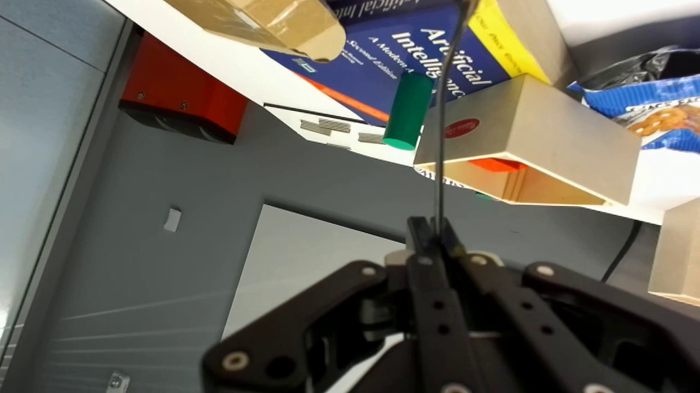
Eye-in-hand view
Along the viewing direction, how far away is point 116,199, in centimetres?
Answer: 250.8
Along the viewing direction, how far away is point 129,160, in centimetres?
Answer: 251.6
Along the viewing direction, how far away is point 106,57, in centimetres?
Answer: 250.9
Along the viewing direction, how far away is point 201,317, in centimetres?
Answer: 221.9
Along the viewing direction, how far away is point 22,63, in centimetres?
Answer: 209.4
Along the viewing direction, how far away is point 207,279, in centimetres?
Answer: 223.4
